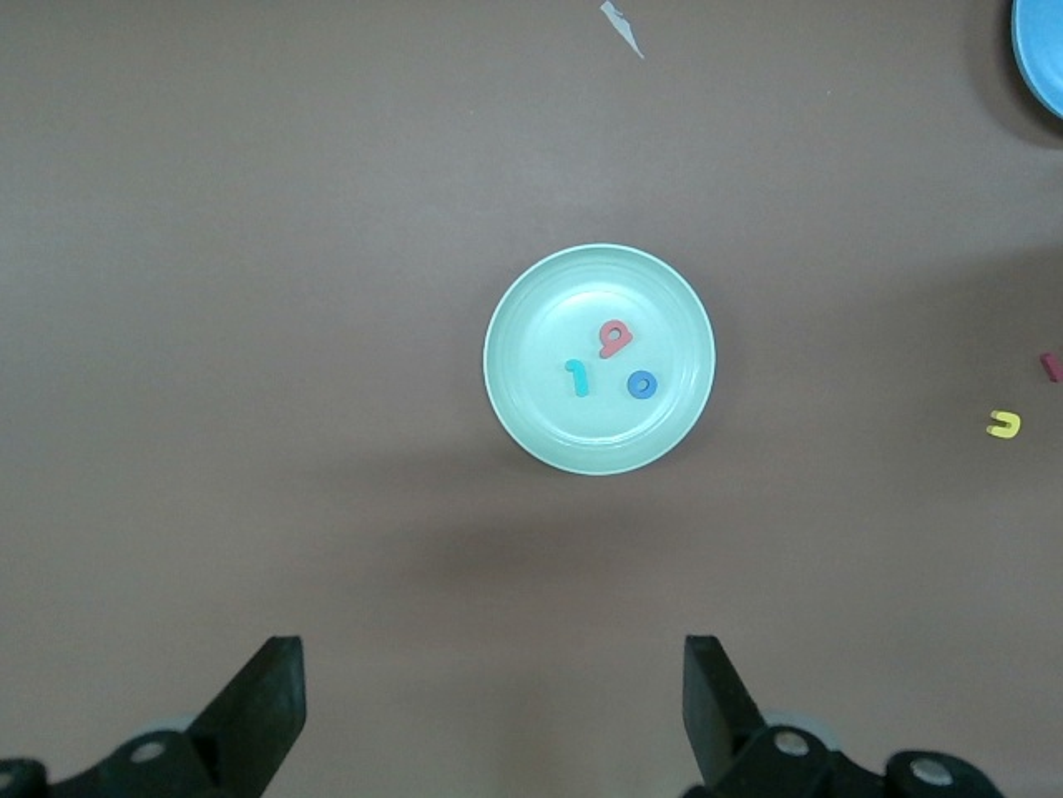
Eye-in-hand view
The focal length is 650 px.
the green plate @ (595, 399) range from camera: 57 cm
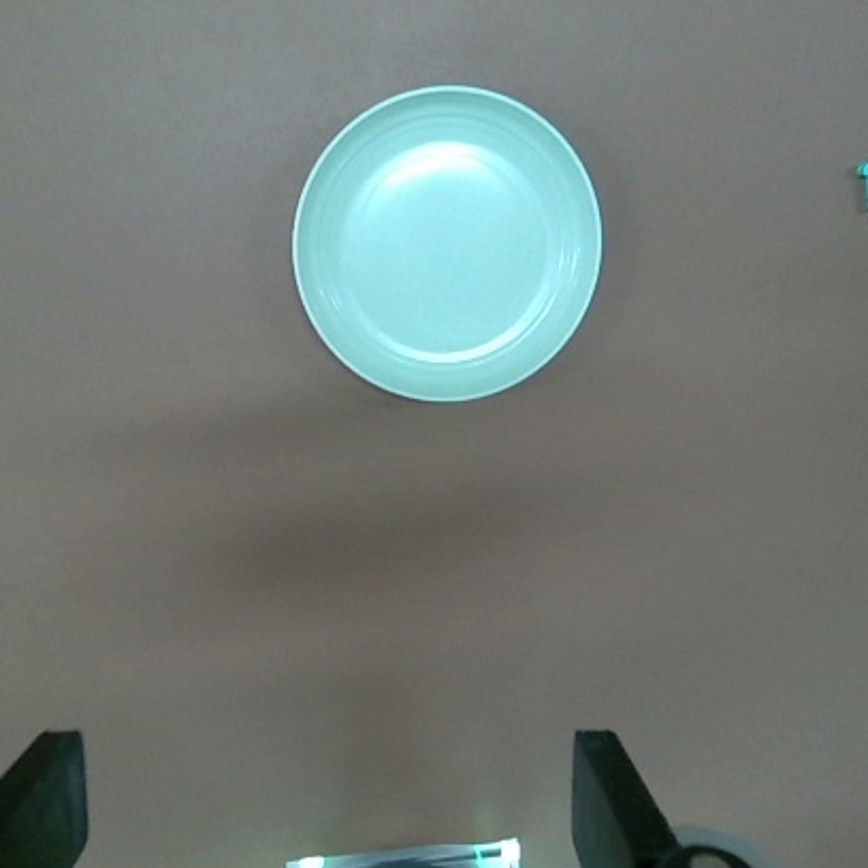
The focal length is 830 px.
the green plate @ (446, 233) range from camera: 54 cm
